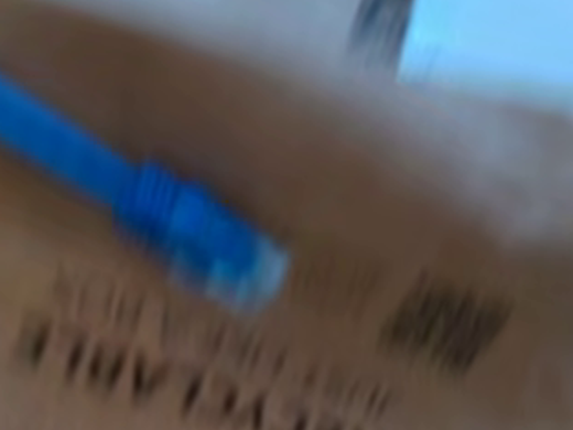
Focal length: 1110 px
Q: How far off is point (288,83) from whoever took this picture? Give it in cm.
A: 30.0 cm.
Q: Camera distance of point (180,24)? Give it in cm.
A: 29.6 cm.
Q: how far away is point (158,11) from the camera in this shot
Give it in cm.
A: 29.5 cm.
